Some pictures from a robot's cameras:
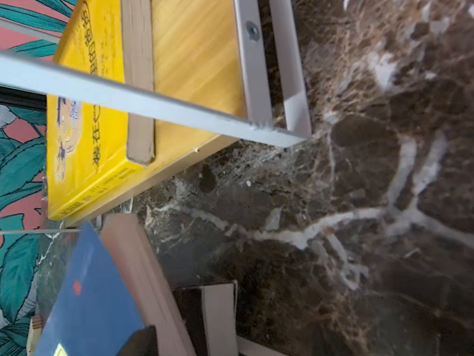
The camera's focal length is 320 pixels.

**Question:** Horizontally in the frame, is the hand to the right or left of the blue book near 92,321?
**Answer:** right

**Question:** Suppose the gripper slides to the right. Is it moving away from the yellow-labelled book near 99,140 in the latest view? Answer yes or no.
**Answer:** Yes.

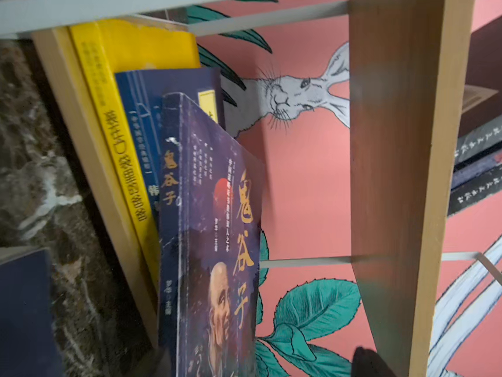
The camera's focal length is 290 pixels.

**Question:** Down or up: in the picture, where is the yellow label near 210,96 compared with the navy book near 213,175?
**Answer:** up

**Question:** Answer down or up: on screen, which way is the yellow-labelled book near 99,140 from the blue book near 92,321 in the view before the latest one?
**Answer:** up

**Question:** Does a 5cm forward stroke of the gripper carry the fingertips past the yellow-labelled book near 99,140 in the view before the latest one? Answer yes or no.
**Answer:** No.

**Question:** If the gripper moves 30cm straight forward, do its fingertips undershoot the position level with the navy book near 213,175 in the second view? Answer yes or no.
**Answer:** No.

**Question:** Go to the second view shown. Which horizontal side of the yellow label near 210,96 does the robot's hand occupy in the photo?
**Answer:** right

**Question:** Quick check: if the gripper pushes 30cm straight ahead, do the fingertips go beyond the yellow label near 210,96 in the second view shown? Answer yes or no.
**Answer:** Yes.

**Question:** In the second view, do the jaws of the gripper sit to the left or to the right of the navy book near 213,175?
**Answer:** right

